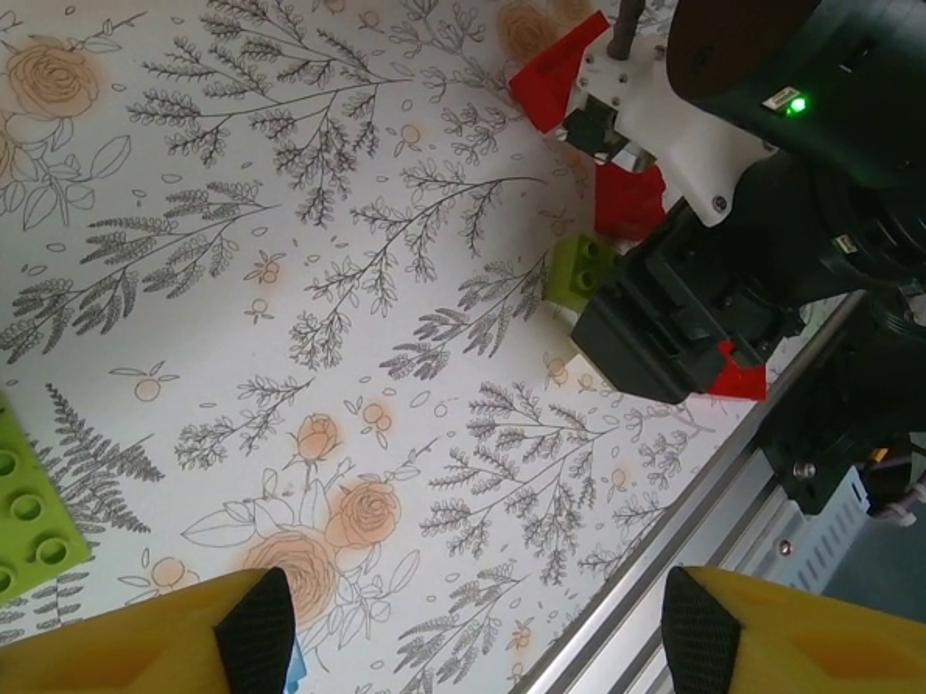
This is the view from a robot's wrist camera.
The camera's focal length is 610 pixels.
The lateral move that lines the hand up with the red lego brick at <542, 86> is 3.4 centimetres to the right.
The lateral move that lines the hand up with the green brick at <22, 540> is 14.4 centimetres to the left.
In the gripper's forward direction, the gap from the tips to the green brick at <22, 540> measures 7.9 centimetres.
Measured along the approach axis, the fingertips are short of the red lego brick at <542, 86> by 25.5 centimetres.
